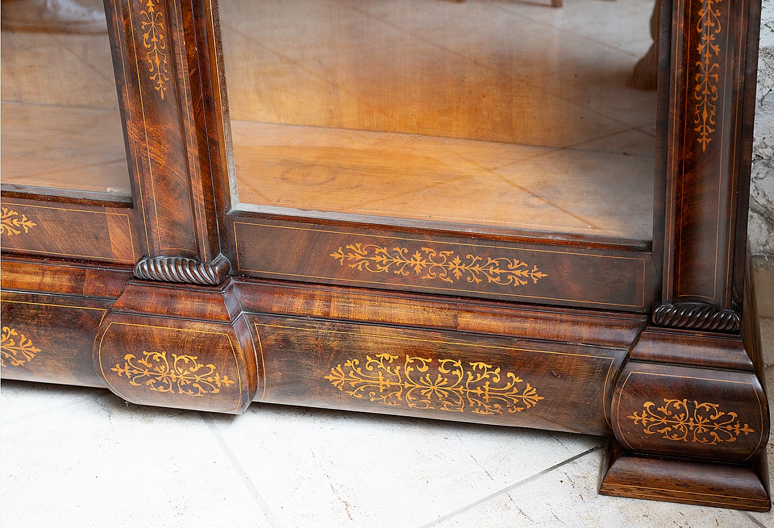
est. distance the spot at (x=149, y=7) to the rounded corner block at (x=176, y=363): 1.3 ft
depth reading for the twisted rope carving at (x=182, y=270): 4.7 ft
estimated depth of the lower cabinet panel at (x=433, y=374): 4.7 ft
